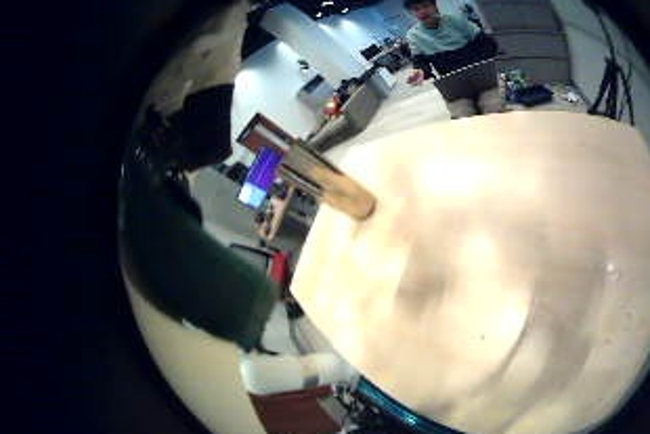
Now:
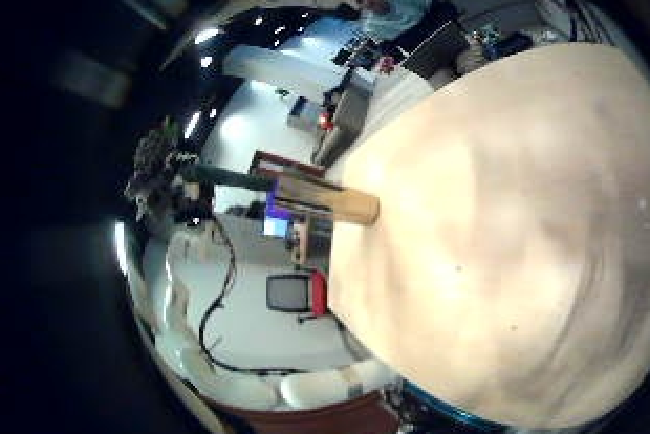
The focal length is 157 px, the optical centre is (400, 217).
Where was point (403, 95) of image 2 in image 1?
[416, 108]
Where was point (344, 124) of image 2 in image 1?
[351, 116]
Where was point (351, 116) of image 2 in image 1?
[359, 111]
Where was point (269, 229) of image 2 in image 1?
[244, 196]
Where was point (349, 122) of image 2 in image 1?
[355, 116]
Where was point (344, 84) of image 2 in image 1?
[364, 79]
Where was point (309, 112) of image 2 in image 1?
[320, 92]
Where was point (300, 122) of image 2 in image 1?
[309, 99]
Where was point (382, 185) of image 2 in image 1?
[381, 187]
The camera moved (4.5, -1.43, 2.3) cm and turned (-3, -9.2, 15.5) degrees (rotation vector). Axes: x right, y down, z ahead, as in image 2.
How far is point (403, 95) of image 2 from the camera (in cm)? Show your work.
In image 1: (416, 108)
Lens distortion: too large to triangulate
Estimated depth ≈ 187.1 cm
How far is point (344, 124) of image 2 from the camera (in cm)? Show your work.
In image 1: (351, 116)
Lens distortion: too large to triangulate
Estimated depth ≈ 231.0 cm
